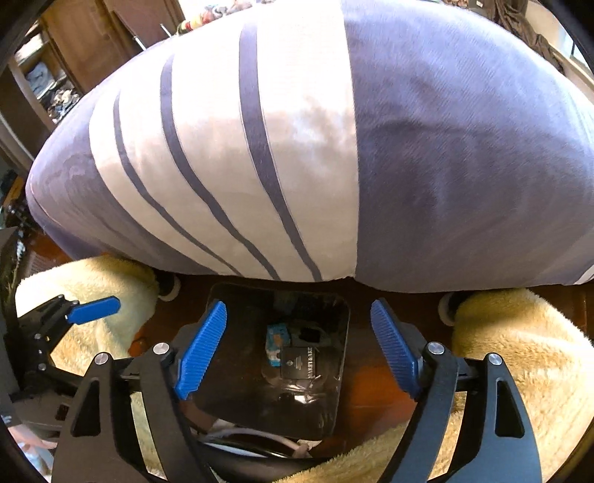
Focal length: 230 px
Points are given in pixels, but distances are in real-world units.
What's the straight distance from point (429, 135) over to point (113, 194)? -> Roughly 9.0 inches.
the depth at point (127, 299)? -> Roughly 13.8 inches.
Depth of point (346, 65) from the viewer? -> Roughly 2.9 inches.
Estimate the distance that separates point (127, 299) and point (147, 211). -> Roughly 12.3 inches.
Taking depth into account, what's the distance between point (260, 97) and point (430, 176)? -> Roughly 3.5 inches.
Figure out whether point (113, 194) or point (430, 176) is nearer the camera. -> Point (430, 176).
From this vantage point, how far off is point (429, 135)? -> Roughly 3.2 inches.
